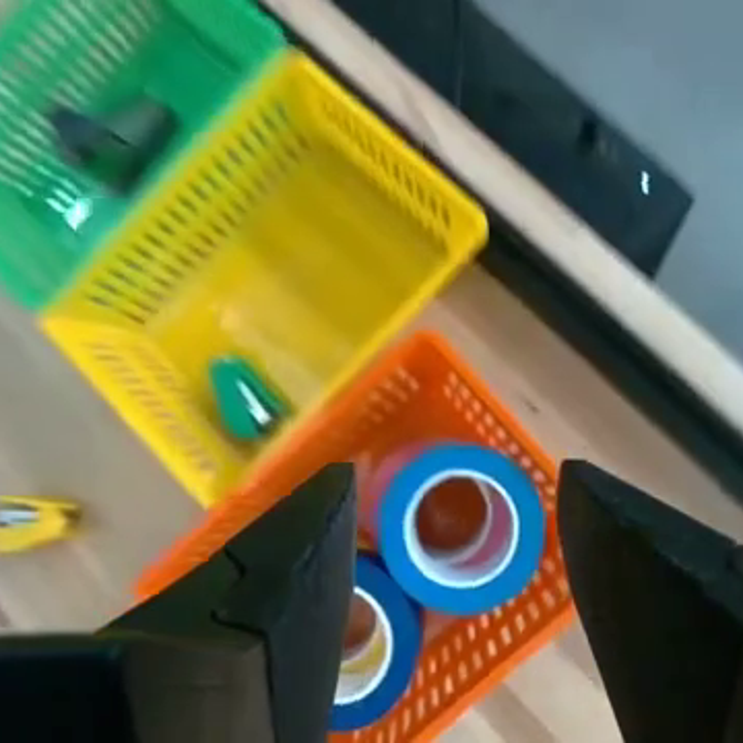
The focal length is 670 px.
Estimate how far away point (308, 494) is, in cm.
9.1
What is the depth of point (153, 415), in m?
0.268
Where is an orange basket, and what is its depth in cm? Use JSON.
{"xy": [420, 399], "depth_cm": 29.6}
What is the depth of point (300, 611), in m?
0.069
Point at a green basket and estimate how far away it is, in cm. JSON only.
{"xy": [81, 54], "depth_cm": 32.2}
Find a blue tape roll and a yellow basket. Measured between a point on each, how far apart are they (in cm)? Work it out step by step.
Blue tape roll: at (457, 591), depth ≈ 23.2 cm
Yellow basket: at (292, 244), depth ≈ 31.7 cm
Difference across the image ≈ 15.4 cm
Depth difference = 31.7 − 23.2 = 8.5 cm
Distance = √(difference across the image² + depth difference²) = √(15.4² + 8.5²) = 17.6 cm
